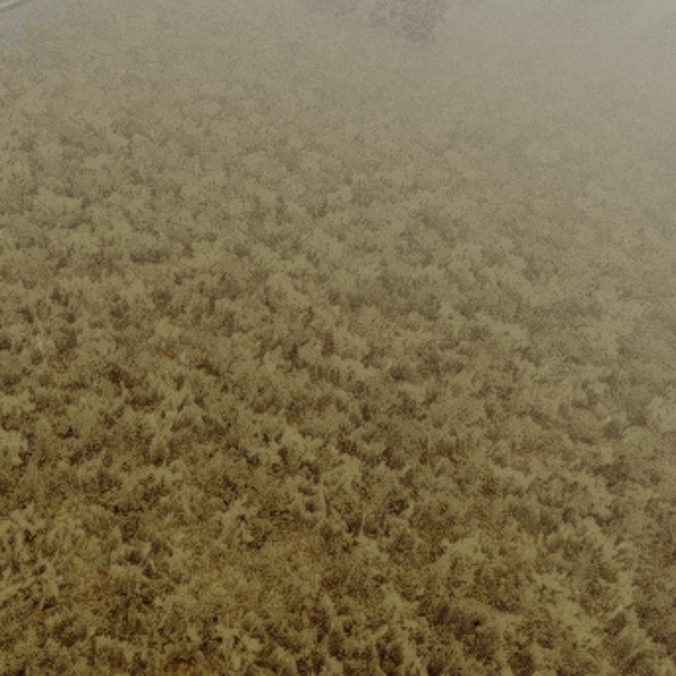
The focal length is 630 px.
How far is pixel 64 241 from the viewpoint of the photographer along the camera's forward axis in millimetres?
9854

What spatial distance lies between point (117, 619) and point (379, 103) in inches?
664

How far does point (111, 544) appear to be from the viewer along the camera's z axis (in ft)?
22.6

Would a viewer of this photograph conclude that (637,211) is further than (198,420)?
Yes

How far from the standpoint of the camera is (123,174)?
41.0 ft

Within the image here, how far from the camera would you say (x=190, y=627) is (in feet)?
20.8

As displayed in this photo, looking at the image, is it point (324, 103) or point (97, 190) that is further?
point (324, 103)

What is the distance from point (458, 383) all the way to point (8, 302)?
6.78 meters

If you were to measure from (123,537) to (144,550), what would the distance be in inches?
18.4

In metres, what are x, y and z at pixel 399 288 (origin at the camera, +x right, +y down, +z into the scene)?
(1.07, -0.97, 12.14)

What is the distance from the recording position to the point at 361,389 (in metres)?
9.81

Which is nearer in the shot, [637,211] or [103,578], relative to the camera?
[103,578]

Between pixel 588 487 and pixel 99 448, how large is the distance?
246 inches

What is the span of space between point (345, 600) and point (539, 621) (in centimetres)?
226

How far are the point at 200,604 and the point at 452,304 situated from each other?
6.94 metres

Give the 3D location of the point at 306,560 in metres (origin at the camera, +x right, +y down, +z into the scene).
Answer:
(-0.42, 2.50, 7.54)

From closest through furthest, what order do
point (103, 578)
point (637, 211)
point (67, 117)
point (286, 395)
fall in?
point (103, 578) < point (286, 395) < point (67, 117) < point (637, 211)

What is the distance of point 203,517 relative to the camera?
7528 millimetres

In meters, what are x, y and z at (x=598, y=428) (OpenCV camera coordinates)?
(3.83, 1.30, 10.55)

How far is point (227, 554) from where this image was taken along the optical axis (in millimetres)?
7163

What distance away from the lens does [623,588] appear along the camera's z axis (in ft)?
26.4

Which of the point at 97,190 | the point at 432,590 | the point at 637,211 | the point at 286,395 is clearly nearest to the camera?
the point at 432,590
